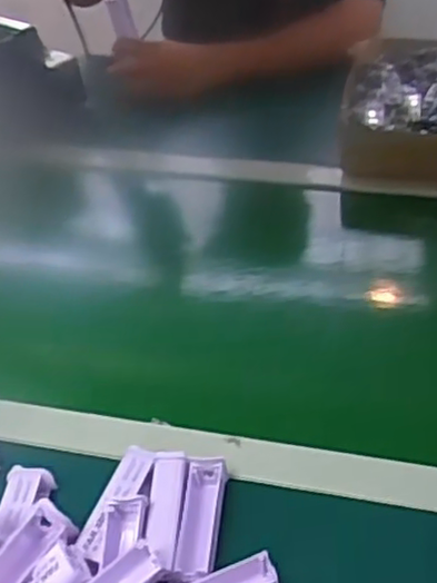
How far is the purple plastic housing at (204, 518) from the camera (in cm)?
58.5
